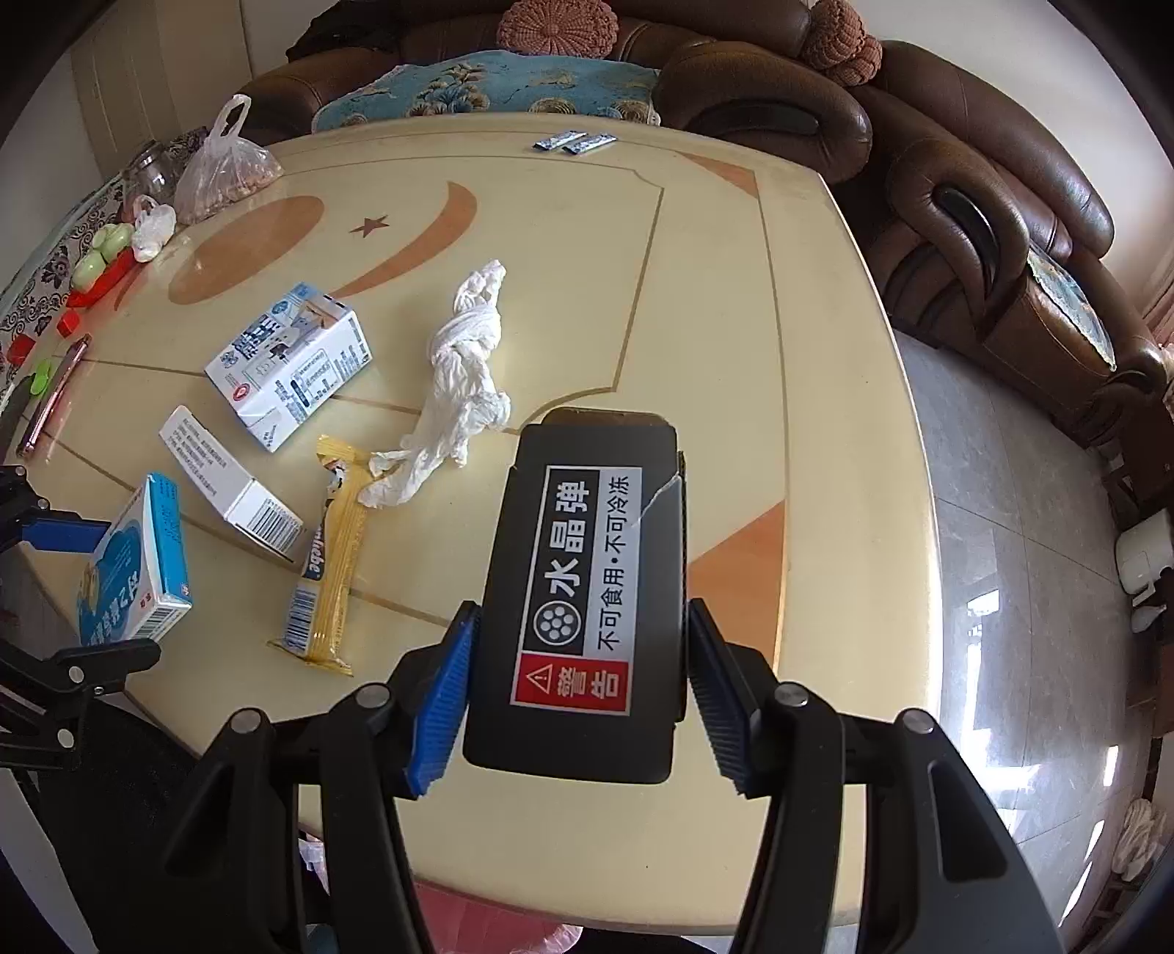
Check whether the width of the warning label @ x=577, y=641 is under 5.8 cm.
yes
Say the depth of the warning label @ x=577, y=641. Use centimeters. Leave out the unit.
10
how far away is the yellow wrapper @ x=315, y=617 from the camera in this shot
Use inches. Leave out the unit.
6
